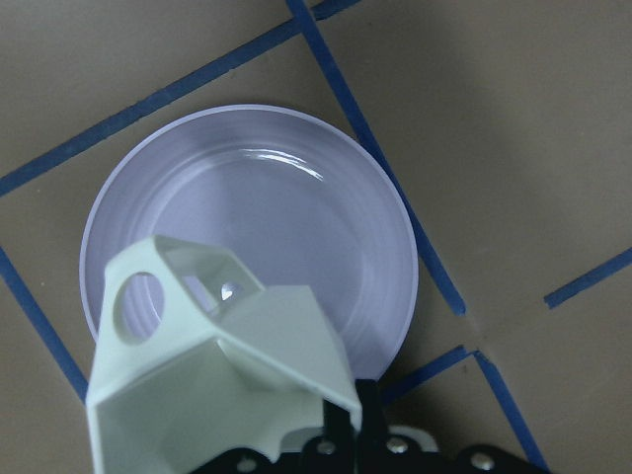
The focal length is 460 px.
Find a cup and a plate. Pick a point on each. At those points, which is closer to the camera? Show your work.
Cup: at (222, 379), depth ~ 18.9 cm
Plate: at (277, 218), depth ~ 27.9 cm
Depths: 18.9 < 27.9
Closer: cup
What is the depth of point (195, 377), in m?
0.174
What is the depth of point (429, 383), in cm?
30.0
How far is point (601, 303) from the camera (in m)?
0.303
